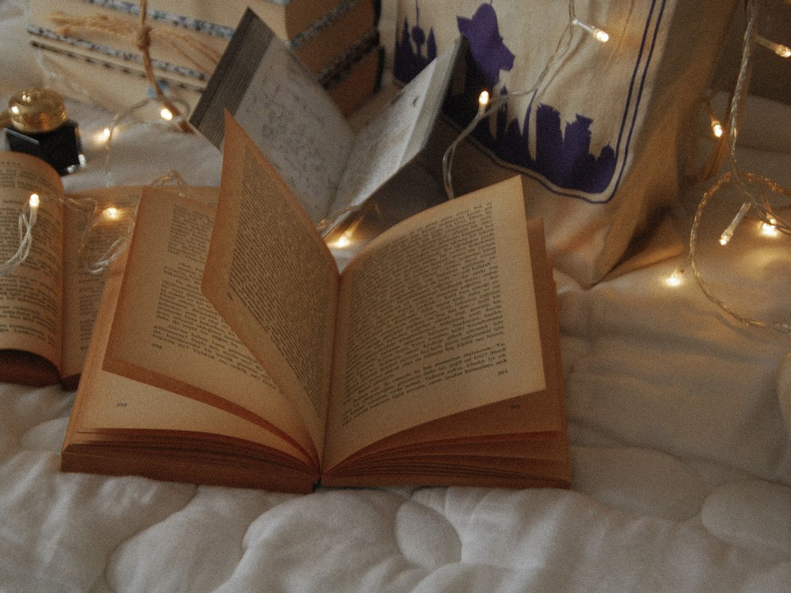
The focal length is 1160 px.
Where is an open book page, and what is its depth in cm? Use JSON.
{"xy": [273, 279], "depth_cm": 58.5}
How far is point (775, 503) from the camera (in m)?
0.566
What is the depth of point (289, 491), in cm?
58.1
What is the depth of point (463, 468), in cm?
57.5
